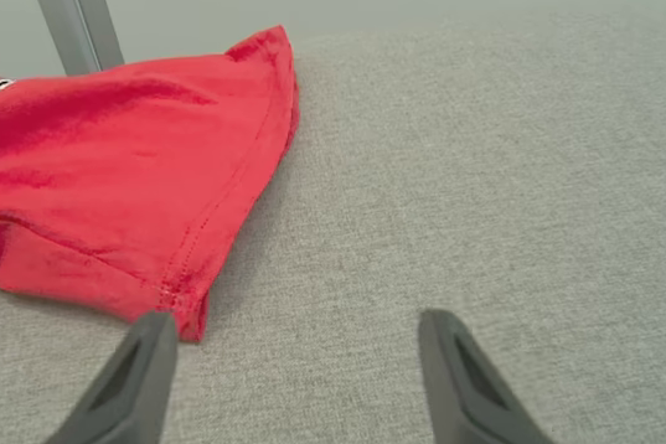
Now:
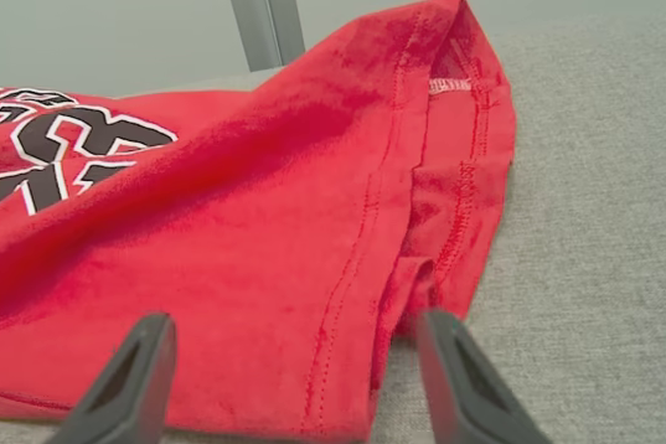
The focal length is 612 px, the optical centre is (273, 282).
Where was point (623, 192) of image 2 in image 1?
[342, 181]
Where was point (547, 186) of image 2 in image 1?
[283, 178]
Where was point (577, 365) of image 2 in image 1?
[283, 324]
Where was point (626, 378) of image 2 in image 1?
[319, 332]
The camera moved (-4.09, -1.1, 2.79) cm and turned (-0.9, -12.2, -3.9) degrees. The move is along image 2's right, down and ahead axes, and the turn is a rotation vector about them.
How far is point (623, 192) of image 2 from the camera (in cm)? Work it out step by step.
Match in image 1: (342, 181)
Lens distortion: small
With the camera's turn undone = (342, 181) rotated by (0.9, 12.2, 3.9) degrees = (487, 176)
Disparity in x = 487 - 623 = -136 px
Pixels from centre = 487 - 273 = 214 px
Depth = (focal length * move right - pixels from centre * move ahead) / disparity = (612 * (-4.09) - 214 * 2.79) / (-136) = (-2503.08 - 597.06) / (-136) = -3100.14 / (-136) = 22.8 cm
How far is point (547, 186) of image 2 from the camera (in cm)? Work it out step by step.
Match in image 1: (283, 178)
Lens distortion: small
With the camera's turn undone = (283, 178) rotated by (0.9, 12.2, 3.9) degrees = (424, 170)
Disparity in x = 424 - 547 = -123 px
Pixels from centre = 424 - 273 = 151 px
Depth = (focal length * move right - pixels from centre * move ahead) / disparity = (612 * (-4.09) - 151 * 2.79) / (-123) = (-2503.08 - 421.29) / (-123) = -2924.37 / (-123) = 23.8 cm
